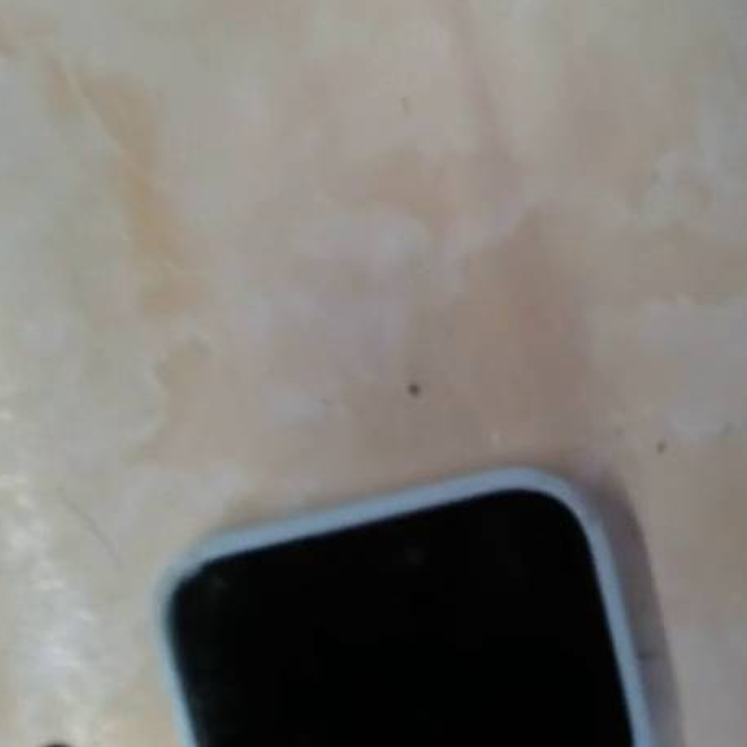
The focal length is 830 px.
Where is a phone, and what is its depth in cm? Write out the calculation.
Position in the image: (450, 613)
Endpoints: (159, 608), (622, 608)
Size in pixels = 622 - 159 = 463 px
True size ~ 7.9 cm
Depth = focal length * true size / size in pixels = 830 * 7.9 / 463 = 14.2 cm
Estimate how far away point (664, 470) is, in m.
0.140
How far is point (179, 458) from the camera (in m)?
0.137
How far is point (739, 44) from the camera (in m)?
0.146
